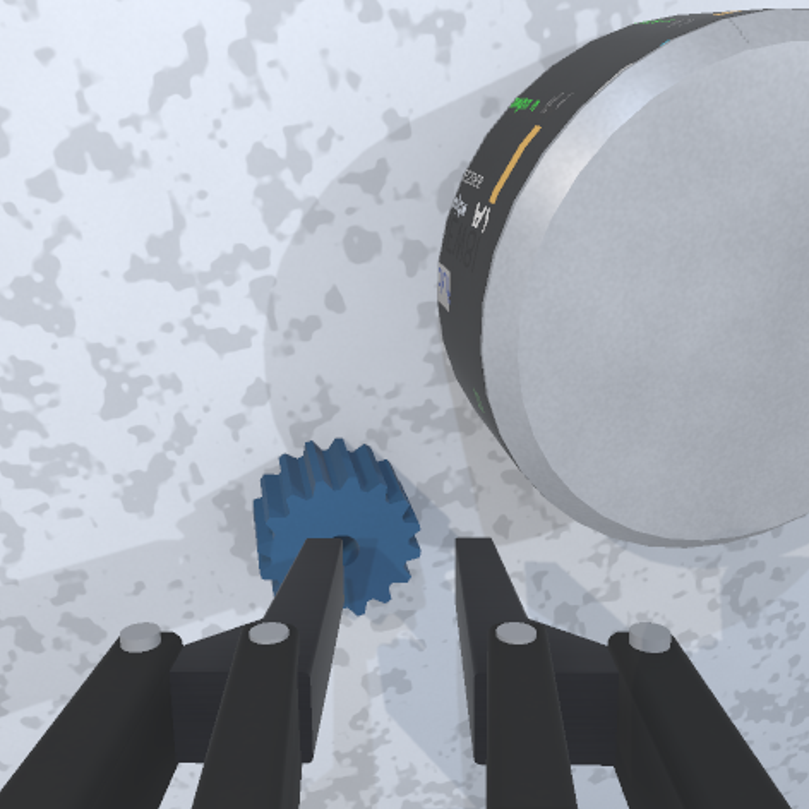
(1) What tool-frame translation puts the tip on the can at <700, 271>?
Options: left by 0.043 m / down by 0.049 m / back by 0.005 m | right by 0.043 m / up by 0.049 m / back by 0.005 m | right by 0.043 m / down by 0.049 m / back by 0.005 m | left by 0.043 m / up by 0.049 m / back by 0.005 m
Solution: right by 0.043 m / up by 0.049 m / back by 0.005 m
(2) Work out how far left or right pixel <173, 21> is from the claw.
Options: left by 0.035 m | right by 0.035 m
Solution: left by 0.035 m
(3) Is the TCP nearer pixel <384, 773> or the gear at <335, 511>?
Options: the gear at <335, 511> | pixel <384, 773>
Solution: the gear at <335, 511>
